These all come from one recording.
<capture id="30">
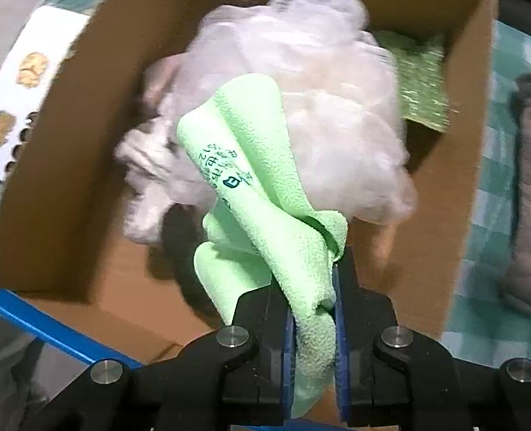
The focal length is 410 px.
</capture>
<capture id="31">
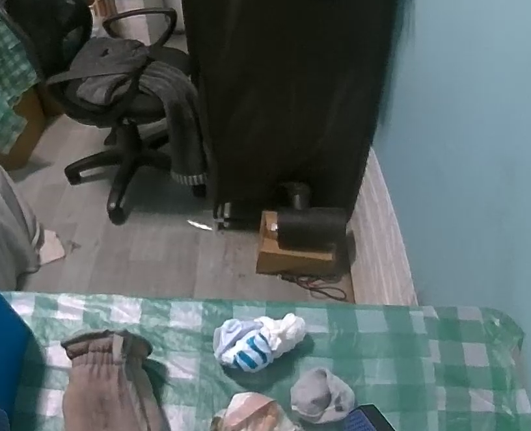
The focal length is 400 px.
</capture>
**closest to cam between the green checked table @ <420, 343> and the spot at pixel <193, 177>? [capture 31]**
green checked table @ <420, 343>

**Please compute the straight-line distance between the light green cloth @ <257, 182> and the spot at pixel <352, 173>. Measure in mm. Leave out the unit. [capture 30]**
80

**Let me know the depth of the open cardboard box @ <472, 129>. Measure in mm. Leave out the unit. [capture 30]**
206

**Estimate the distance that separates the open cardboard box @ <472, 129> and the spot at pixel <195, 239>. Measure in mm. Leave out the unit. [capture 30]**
166

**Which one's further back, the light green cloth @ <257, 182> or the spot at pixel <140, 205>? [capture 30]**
spot at pixel <140, 205>

